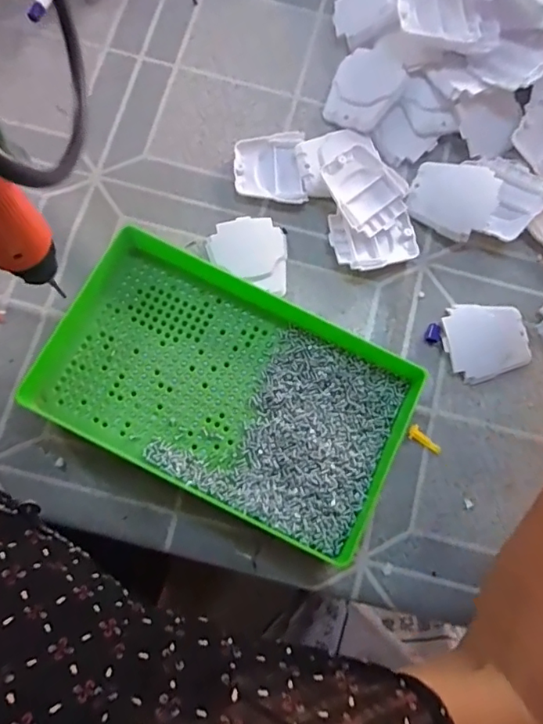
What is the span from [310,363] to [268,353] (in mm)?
31

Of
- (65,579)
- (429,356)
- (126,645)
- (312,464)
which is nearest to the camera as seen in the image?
(126,645)

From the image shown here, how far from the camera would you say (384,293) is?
420 mm

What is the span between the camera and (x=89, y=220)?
41.2 cm

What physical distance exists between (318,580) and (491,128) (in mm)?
378

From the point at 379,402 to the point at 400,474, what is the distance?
5.6 cm

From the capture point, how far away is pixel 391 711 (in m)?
0.23

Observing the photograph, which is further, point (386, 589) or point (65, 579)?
point (386, 589)

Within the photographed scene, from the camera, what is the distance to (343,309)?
1.369 feet

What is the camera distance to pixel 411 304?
0.42 metres

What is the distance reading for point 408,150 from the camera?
0.43 meters

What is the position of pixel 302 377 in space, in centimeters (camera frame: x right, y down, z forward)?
(2.2, 1.1, 38.3)

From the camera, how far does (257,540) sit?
14.46 inches

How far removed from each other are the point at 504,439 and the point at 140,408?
0.27m

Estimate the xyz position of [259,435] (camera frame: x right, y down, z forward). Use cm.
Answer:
(-0.8, 5.2, 37.2)

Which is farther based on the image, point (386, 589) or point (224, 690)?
point (386, 589)

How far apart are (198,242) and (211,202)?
0.124 ft

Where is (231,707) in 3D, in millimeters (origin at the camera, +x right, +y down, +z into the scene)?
(-16, 137, 210)

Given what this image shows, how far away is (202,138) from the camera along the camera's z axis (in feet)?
1.42

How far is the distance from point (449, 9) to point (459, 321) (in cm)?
25.0

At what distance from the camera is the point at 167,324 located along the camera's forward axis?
388 mm

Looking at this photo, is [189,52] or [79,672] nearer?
[79,672]

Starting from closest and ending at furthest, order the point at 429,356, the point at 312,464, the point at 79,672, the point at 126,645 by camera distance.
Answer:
the point at 79,672 → the point at 126,645 → the point at 312,464 → the point at 429,356
